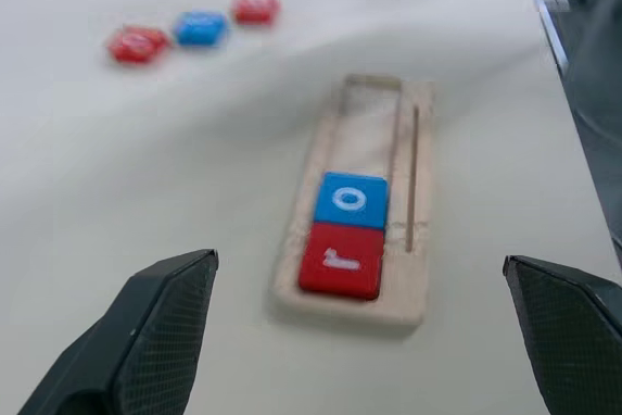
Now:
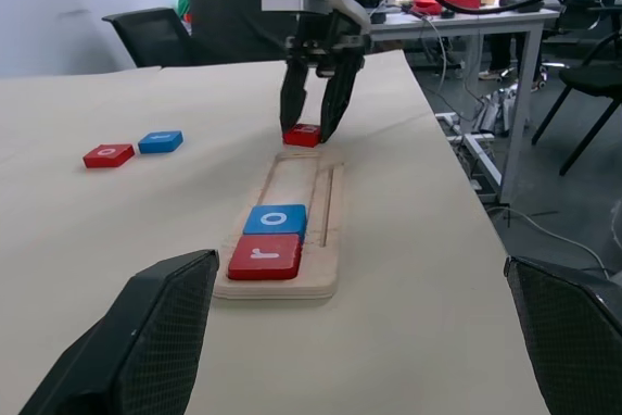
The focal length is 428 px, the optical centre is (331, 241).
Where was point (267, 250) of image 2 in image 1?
[344, 253]
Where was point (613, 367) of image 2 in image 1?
on the gripper
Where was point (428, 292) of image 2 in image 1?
hidden
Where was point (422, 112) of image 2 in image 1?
[529, 14]
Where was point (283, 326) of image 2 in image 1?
[360, 362]
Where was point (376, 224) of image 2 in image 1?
[469, 211]
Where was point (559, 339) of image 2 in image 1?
on the gripper
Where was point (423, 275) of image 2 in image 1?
hidden
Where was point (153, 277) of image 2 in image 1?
on the gripper
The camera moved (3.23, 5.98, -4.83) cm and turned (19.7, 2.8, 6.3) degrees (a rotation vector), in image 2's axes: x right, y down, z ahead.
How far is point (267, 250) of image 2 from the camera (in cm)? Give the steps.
In image 1: (344, 253)
Lens distortion: small
Without the rotation = (344, 253) rotated by (-19.7, -2.8, -6.3) degrees = (333, 407)
Shift in y = 407 - 250 = 157 px
Pixels from centre = 407 - 241 = 166 px
Depth = (focal length * move down - pixels from centre * move ahead) / shift = (428 * 5.98 - 166 * (-4.83)) / 157 = (2559.44 - (-801.78)) / 157 = 3361.22 / 157 = 21.4 cm
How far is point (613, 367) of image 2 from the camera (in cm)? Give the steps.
In image 1: it moves with the camera, so can't triangulate
Depth by eye: about 6.5 cm
